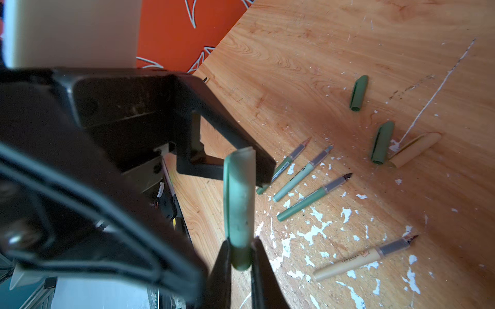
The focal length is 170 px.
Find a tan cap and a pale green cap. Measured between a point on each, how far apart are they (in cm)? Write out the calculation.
Tan cap: at (415, 149), depth ~ 21.4 cm
Pale green cap: at (239, 203), depth ~ 8.3 cm
Gap in the image plane ~ 21.7 cm
Depth gap = 21.4 - 8.3 = 13.1 cm
Straight-line distance = sqrt(gap in the image plane**2 + depth gap**2) = sqrt(21.7**2 + 13.1**2) = 25.3 cm
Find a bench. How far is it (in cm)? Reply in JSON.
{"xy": [321, 53], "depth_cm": 35.5}
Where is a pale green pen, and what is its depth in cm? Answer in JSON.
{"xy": [302, 173], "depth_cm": 27.5}
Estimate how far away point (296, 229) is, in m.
0.26
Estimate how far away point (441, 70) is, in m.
0.24
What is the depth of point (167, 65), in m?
0.59
